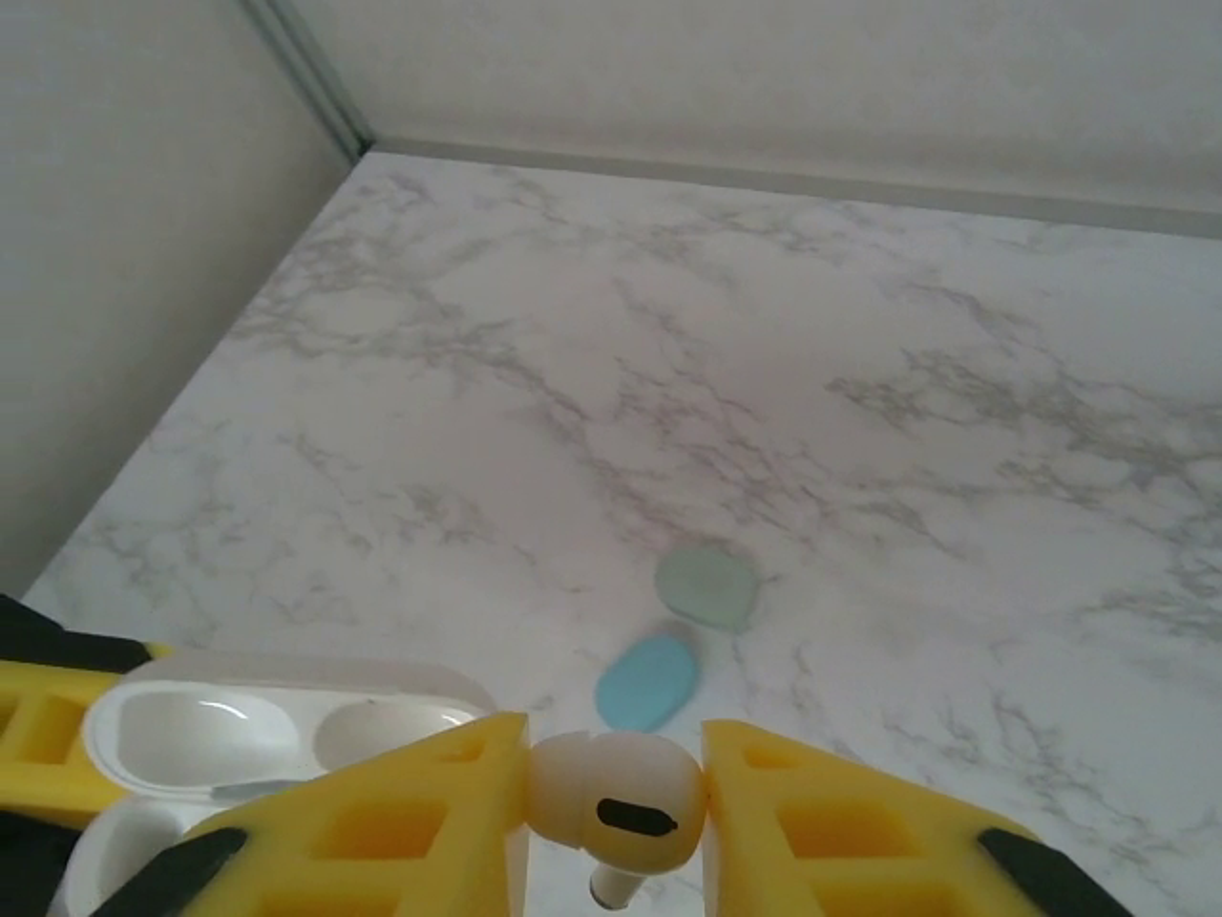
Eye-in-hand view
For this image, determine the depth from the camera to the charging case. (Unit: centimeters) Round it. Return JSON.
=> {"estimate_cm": 11}
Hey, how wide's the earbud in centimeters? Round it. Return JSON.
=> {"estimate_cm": 2}
